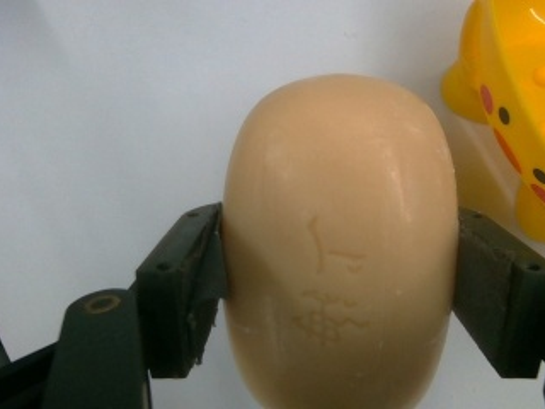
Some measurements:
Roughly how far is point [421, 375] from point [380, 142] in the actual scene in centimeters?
5.4

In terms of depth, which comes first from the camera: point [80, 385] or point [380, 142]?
point [80, 385]

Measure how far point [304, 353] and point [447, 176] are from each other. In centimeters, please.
4.9

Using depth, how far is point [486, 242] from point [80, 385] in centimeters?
7.4

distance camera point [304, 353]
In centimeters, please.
7.8

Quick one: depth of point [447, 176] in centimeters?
7.8

